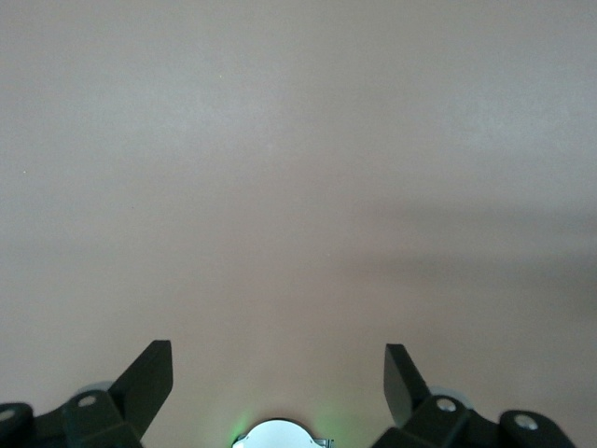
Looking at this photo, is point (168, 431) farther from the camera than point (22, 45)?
yep
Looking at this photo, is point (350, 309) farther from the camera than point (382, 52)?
yep
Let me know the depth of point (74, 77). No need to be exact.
59 centimetres
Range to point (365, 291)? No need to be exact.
65 centimetres
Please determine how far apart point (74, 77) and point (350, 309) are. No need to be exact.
61 centimetres
